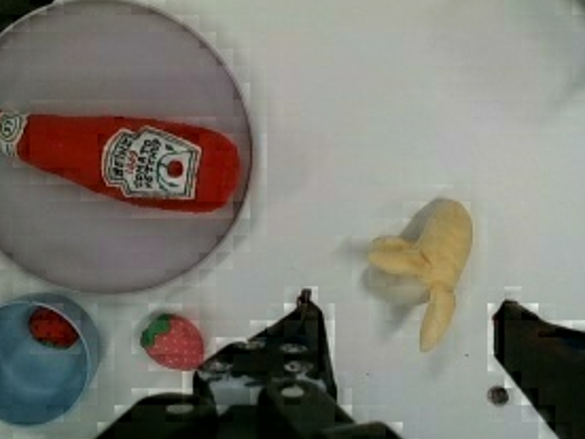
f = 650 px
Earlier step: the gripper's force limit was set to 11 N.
Need depth of the banana near x=431, y=259 from the camera. A rough figure will do. -> The banana near x=431, y=259 sits about 557 mm away.
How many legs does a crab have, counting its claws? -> A typical crab has ten legs, counting its two claws.
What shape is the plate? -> The plate is round.
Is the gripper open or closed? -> It's open.
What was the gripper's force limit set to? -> The force limit was set to 11 N.
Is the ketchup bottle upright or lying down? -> Lying down.
From where this photo was taken, how far away is the spot at x=437, y=240? A rough figure will do. -> Maybe 560 mm.
I need the actual distance from the spot at x=268, y=238 to the spot at x=437, y=240, not the on-screen one. A rough figure will do. -> Looks like 147 mm.
What distance is there between the spot at x=441, y=261 and the banana near x=431, y=259? A rough figure will do. -> Best guess: 9 mm.
